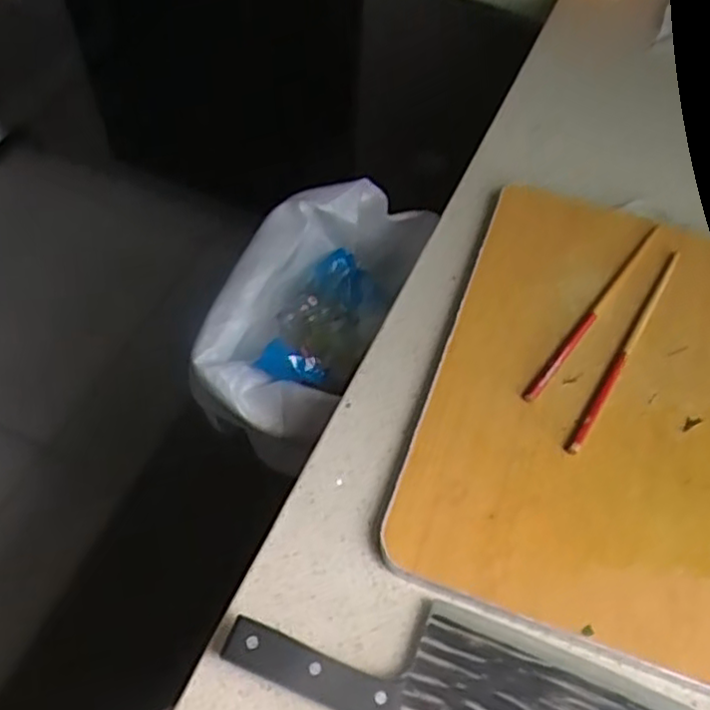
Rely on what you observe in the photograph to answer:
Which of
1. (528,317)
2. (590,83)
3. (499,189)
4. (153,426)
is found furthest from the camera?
(153,426)

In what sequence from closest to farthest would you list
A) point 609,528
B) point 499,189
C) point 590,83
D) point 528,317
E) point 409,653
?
1. point 409,653
2. point 609,528
3. point 528,317
4. point 499,189
5. point 590,83

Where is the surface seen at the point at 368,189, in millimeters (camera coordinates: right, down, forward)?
(15, -181, 788)

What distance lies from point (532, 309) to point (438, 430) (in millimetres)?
147

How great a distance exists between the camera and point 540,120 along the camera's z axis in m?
0.797

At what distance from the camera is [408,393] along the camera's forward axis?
22.31 inches

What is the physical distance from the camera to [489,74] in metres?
1.219

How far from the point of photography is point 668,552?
0.498 meters

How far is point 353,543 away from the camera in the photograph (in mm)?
502

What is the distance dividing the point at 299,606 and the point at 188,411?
1.104 m

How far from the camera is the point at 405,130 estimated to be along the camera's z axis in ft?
4.227

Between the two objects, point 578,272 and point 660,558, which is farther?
point 578,272

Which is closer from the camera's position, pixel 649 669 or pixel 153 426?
pixel 649 669

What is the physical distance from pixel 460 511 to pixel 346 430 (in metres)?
0.106

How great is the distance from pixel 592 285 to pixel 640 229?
87 millimetres

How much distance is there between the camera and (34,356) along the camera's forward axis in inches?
59.04

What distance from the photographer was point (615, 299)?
2.017 ft

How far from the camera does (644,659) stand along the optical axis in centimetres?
46.2

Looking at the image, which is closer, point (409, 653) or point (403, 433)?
point (409, 653)

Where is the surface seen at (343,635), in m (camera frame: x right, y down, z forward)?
(-0.007, 0.184, 0.469)

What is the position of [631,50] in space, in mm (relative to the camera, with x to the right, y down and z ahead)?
(337, -371, 873)

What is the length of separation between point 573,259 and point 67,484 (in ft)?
4.128

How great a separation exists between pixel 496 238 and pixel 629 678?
1.216 ft
